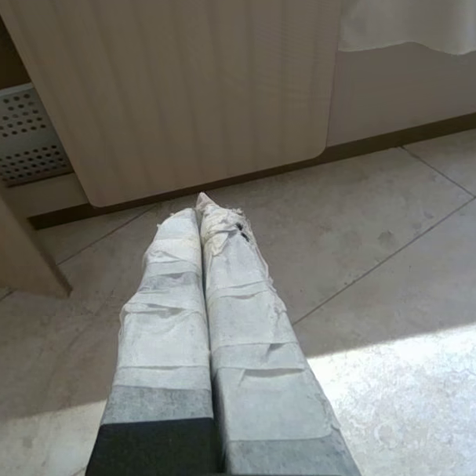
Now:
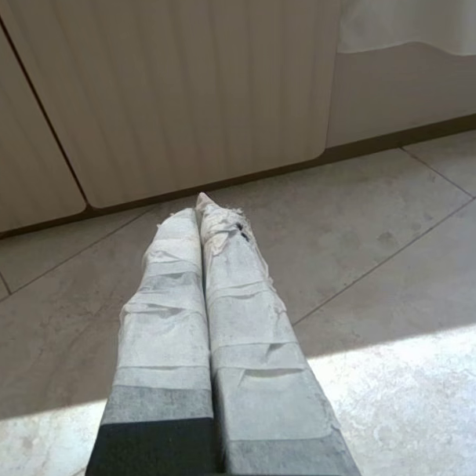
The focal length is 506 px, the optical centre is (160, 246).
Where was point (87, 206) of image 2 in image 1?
[88, 205]
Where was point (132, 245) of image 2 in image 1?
[133, 244]
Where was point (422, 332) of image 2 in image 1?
[422, 332]
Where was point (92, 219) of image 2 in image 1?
[92, 218]
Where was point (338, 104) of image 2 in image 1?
[338, 103]
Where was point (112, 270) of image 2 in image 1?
[112, 270]
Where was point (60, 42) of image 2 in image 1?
[60, 41]
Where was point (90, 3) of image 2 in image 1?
[90, 2]
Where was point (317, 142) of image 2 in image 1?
[317, 141]
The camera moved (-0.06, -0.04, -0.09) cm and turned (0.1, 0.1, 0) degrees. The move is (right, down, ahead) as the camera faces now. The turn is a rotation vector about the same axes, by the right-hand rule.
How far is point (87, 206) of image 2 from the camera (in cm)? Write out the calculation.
Same point in image 1: (88, 205)
Lens distortion: small
Corrected for the turn = (88, 205) rotated by (-0.1, -0.1, 0) degrees = (87, 206)
Shift in x = 87 - 87 = 0 px, too small to triangulate
Estimated depth ≈ 90.4 cm
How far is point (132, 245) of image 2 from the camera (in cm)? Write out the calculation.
Same point in image 1: (133, 244)
Lens distortion: small
Corrected for the turn = (133, 244) rotated by (-0.1, -0.1, 0) degrees = (132, 245)
Shift in x = 132 - 132 = 0 px, too small to triangulate
Estimated depth ≈ 89.7 cm
